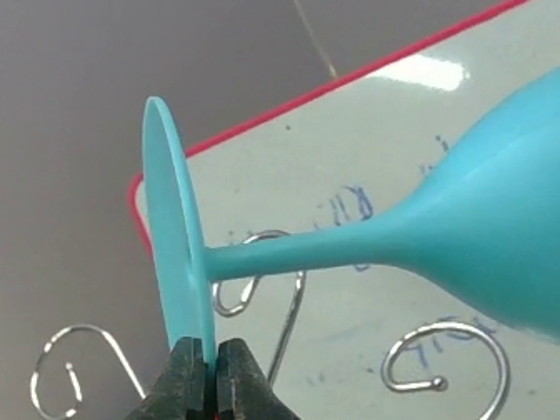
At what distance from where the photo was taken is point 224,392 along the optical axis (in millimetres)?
109

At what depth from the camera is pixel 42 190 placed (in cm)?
65.9

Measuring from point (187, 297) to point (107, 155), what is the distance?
0.572 meters

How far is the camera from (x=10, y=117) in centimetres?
62.4

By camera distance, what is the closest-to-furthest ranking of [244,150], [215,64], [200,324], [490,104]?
[200,324] → [490,104] → [244,150] → [215,64]

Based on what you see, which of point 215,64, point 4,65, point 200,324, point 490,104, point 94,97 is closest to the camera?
point 200,324

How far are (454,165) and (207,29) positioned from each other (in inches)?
24.05

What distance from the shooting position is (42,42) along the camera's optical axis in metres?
0.628

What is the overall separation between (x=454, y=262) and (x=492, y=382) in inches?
15.69

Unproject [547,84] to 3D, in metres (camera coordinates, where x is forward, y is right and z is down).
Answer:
(0.171, 0.060, -0.028)

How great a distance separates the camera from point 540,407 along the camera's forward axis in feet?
1.713

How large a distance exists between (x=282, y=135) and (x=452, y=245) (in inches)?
15.26

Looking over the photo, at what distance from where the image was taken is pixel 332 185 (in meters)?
0.539

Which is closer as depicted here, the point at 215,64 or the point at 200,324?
the point at 200,324

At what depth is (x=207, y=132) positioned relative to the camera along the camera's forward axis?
30.52 inches

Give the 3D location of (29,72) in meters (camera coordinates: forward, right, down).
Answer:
(0.627, -0.219, -0.119)

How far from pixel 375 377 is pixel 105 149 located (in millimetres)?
338

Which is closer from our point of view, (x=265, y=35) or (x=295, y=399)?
(x=295, y=399)

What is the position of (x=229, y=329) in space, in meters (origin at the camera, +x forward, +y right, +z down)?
(0.568, -0.041, 0.095)

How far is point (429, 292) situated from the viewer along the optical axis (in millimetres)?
532

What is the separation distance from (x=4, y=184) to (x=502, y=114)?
0.548 metres

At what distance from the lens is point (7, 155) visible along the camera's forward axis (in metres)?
0.628
